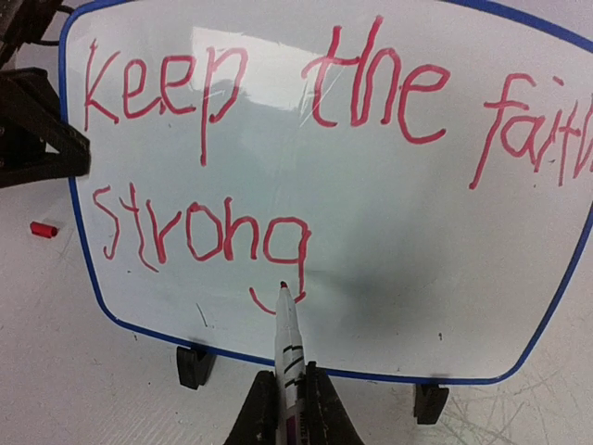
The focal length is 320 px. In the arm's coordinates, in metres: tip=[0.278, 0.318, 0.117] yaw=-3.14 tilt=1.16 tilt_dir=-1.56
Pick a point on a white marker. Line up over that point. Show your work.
White marker: at (288, 335)
Going straight down, the gripper lands at: (296, 385)
Offset right in the picture ≈ -0.003 m
Offset up in the picture ≈ 0.019 m
Picture right, in the arm's axes = (cos(yaw), sin(yaw)) = (cos(-3.14), sin(-3.14)) = (-1.000, -0.002)
Picture up, in the arm's axes = (-sin(yaw), cos(yaw)) = (0.002, -1.000)
Move = offset right · picture right + offset up · picture up = -0.003 · (-1.000, -0.002) + 0.019 · (0.002, -1.000) = (0.003, -0.019) m
Target = tip + move = (0.278, 0.318) + (0.003, -0.019) = (0.281, 0.299) m
Distance to move = √(0.003² + (-0.019)²) = 0.019 m
Lined up before the move (within 0.02 m)? 0.019 < 0.02, so yes
